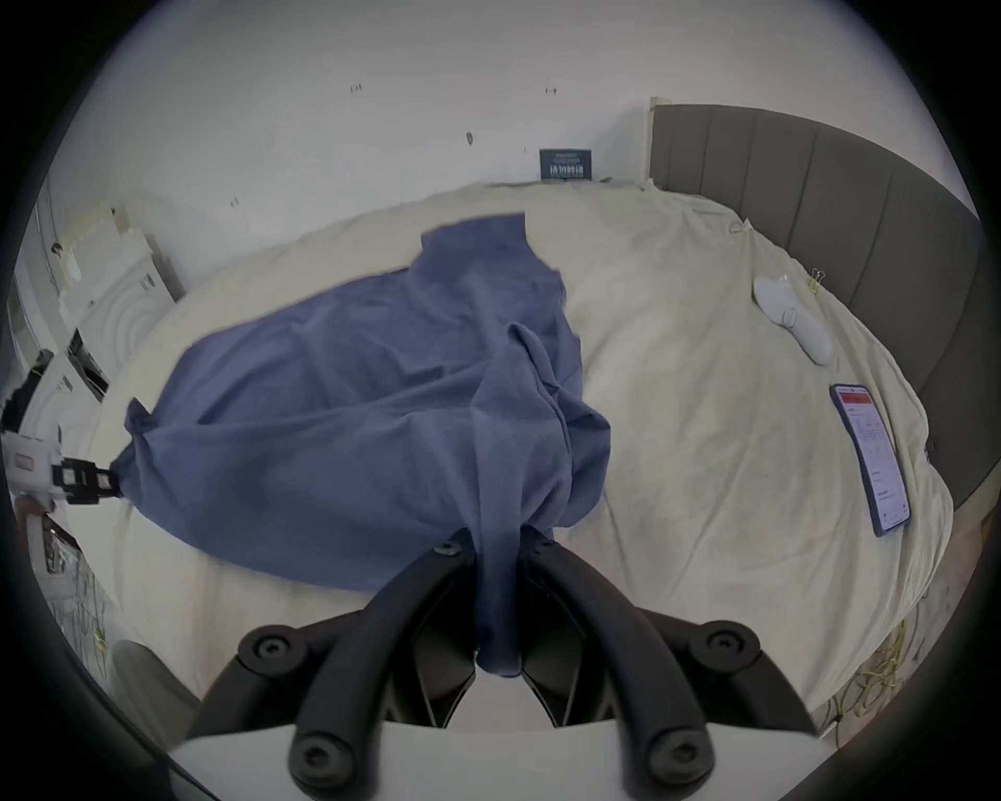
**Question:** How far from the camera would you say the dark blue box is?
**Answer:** Depth: 777 millimetres.

